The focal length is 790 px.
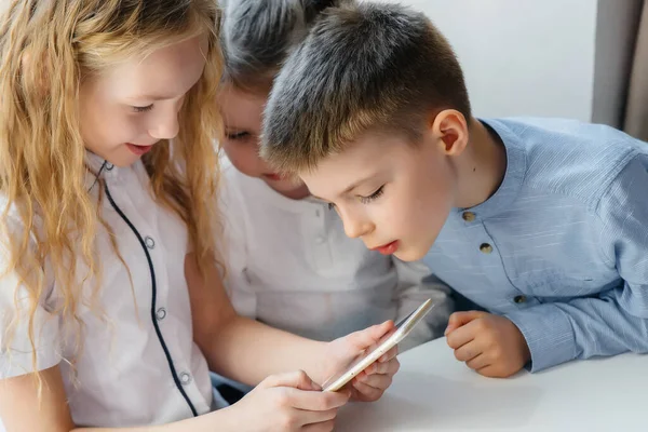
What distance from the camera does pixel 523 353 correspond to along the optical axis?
950 mm

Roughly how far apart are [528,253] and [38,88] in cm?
62

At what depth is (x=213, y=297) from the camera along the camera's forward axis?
3.56 ft

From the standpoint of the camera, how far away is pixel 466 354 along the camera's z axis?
946mm

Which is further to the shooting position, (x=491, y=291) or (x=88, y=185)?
(x=491, y=291)

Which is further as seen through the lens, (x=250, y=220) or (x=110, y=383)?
(x=250, y=220)

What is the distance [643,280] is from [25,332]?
70 cm

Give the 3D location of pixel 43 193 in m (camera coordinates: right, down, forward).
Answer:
(-0.30, -0.02, 0.84)

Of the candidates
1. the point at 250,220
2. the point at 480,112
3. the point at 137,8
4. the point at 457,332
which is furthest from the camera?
the point at 480,112

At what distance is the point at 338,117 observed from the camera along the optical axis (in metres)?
0.84

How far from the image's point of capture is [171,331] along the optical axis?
980mm

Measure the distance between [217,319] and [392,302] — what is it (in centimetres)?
29

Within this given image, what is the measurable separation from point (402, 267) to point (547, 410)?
41 cm

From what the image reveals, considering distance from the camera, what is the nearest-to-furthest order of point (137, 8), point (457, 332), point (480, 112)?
point (137, 8) → point (457, 332) → point (480, 112)

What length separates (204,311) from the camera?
1081 millimetres

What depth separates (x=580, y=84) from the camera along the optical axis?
1.26 metres

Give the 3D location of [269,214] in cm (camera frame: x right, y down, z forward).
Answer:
(-8, 0, 116)

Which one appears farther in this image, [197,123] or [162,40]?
[197,123]

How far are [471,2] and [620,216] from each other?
1.74 feet

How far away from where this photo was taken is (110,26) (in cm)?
80

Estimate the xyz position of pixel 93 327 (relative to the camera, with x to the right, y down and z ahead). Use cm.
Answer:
(-26, 13, 90)

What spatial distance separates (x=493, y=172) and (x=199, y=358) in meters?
0.45

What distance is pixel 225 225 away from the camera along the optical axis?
3.76ft
